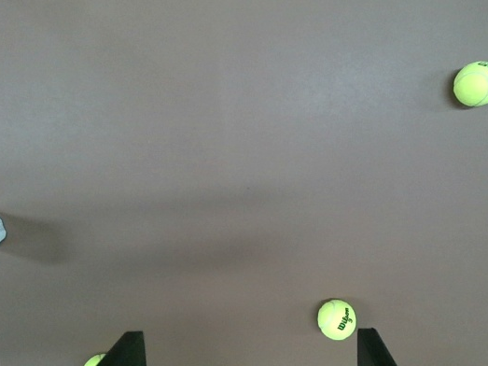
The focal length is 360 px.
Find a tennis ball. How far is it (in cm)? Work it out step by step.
Position in the image: (480, 80)
Endpoints: (478, 62), (478, 105)
Size in the image = 105 − 62 = 43 px
True size ≈ 6.6 cm
Distance = focal length × true size ÷ size in the image = 360 × 6.6 ÷ 43 = 55.3 cm
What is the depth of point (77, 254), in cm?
67.5
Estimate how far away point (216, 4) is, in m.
0.58
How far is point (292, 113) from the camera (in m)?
0.61
